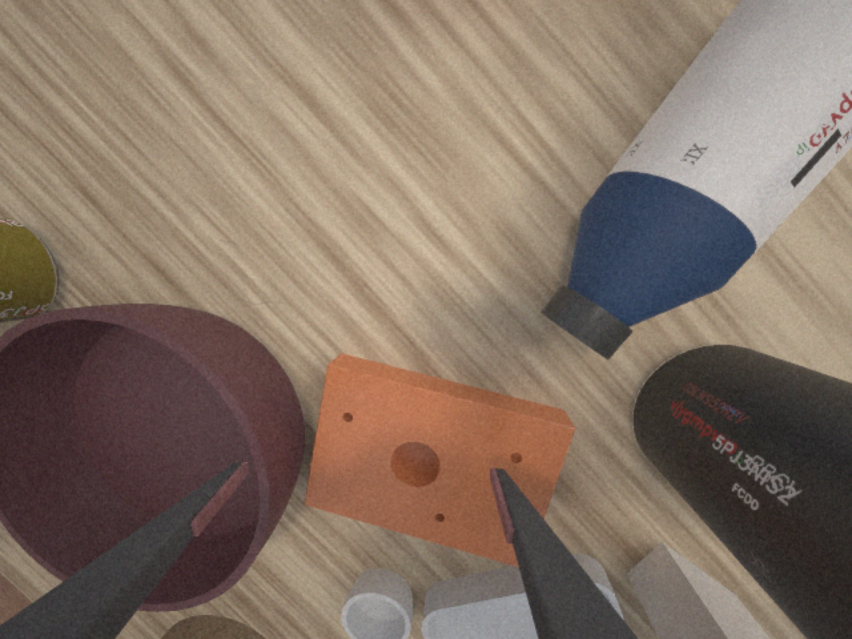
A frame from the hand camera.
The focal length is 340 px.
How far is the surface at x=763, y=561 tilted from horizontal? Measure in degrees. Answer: 90
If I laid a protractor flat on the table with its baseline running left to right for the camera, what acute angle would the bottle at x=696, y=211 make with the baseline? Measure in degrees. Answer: 56
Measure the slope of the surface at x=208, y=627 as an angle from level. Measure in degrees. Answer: 85
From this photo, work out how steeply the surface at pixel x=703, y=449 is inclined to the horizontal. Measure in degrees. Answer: 90
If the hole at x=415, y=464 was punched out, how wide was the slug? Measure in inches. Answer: 0.9
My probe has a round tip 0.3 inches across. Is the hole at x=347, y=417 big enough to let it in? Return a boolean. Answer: false
